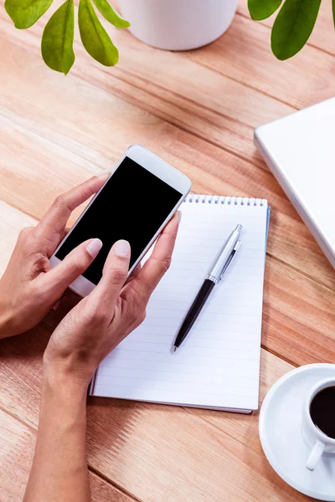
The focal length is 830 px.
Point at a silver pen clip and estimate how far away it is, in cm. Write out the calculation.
Location: (230, 258)
Endpoints: (219, 279), (240, 241)
Size in the image = √((240 - 219)² + (279 - 241)²) = 43 px
Actual size ≈ 3.9 cm
Distance from the camera = focal length · actual size / size in the image = 830 · 3.9 / 43 = 75.3 cm
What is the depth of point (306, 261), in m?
0.74
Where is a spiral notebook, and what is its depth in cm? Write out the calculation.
Location: (216, 325)
Endpoints: (166, 402), (248, 198)
Size in the image = √((248 - 166)² + (402 - 198)²) = 220 px
Actual size ≈ 19.1 cm
Distance from the camera = focal length · actual size / size in the image = 830 · 19.1 / 220 = 72.1 cm
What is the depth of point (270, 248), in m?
0.75
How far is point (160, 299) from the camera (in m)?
0.73
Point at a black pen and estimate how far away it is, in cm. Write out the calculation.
Location: (209, 284)
Endpoints: (174, 350), (241, 225)
Size in the image = √((241 - 174)² + (350 - 225)²) = 142 px
Actual size ≈ 12.5 cm
Distance from the camera = focal length · actual size / size in the image = 830 · 12.5 / 142 = 73.1 cm
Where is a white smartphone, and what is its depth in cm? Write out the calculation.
Location: (126, 212)
Endpoints: (70, 287), (167, 165)
Size in the image = √((167 - 70)² + (287 - 165)²) = 156 px
Actual size ≈ 13.1 cm
Distance from the camera = focal length · actual size / size in the image = 830 · 13.1 / 156 = 69.7 cm
